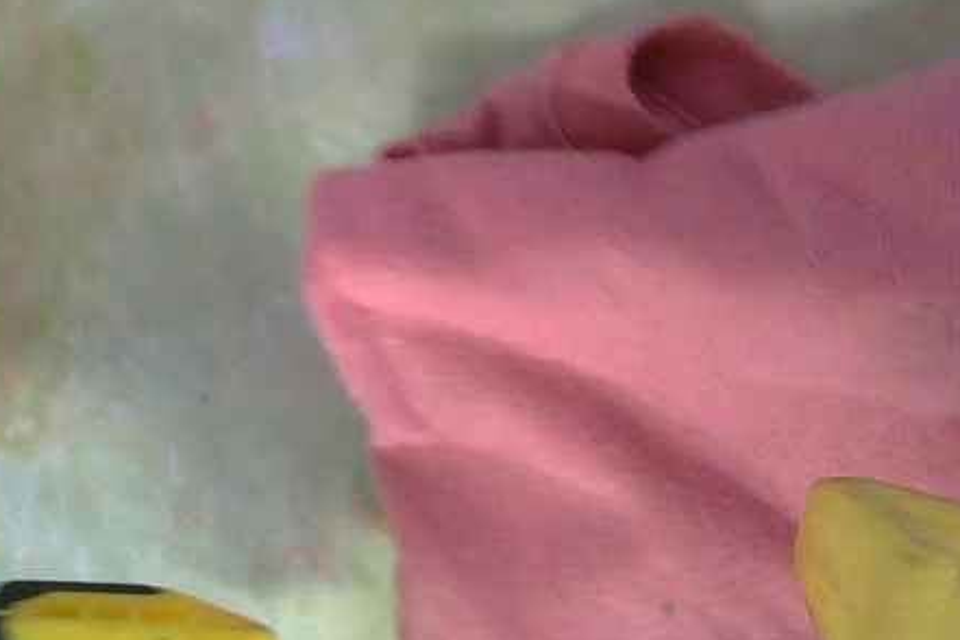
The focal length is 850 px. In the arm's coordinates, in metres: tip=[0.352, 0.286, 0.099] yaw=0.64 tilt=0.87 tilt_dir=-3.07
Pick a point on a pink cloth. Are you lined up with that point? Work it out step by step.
Pink cloth: at (669, 286)
Spot straight below the gripper: (625, 424)
Offset right in the picture ≈ 0.011 m
Offset up in the picture ≈ 0.023 m
Picture right, in the arm's axes = (cos(yaw), sin(yaw)) = (cos(0.64), sin(0.64)) = (0.802, 0.597)
Picture up, in the arm's axes = (-sin(yaw), cos(yaw)) = (-0.597, 0.802)
Move = offset right * picture right + offset up * picture up = 0.011 * (0.802, 0.597) + 0.023 * (-0.597, 0.802) = (-0.005, 0.025) m
Goal = tip + move = (0.352, 0.286) + (-0.005, 0.025) = (0.347, 0.311) m
Length of the move = sqrt((-0.005)^2 + 0.025^2) = 0.025 m
Lined up (within 0.02 m)? 0.025 >= 0.02, so no
